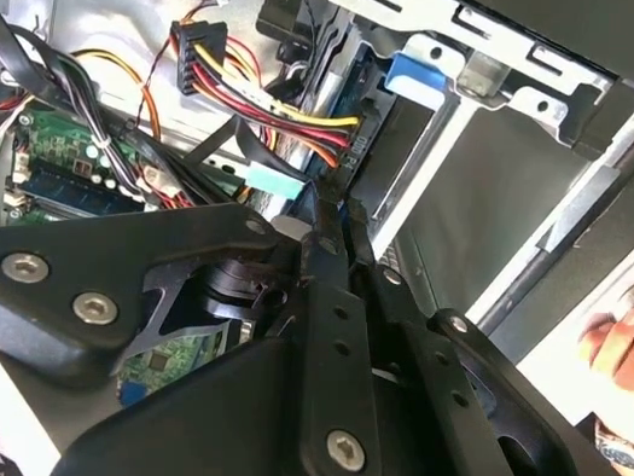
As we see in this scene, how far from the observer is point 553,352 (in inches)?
16.68

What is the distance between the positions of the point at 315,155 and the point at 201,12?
16.3 centimetres

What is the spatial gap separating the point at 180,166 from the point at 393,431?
20.2cm

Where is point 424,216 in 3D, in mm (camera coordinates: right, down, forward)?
(64, -13, 292)

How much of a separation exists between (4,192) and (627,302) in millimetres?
459

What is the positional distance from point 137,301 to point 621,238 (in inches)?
5.52

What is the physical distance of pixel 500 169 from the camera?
0.737ft

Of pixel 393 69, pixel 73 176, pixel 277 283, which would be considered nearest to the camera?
pixel 277 283

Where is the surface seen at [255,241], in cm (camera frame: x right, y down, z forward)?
(-1.4, 0.1, 10.8)

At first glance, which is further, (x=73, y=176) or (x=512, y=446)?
(x=73, y=176)

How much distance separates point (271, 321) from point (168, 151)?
171 mm

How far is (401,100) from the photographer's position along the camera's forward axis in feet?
0.47

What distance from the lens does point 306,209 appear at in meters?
0.14

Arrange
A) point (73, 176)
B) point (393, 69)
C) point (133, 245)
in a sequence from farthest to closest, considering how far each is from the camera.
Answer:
point (73, 176) → point (393, 69) → point (133, 245)

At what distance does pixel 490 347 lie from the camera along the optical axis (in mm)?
116

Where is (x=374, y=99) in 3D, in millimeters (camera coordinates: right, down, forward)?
(17, -41, 145)

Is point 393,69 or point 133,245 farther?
point 393,69

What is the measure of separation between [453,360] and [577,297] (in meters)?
0.09

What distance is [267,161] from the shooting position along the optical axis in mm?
152

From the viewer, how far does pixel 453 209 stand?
0.851 ft

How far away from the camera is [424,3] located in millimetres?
115

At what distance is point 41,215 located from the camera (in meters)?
0.32

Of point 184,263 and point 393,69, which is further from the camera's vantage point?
point 393,69
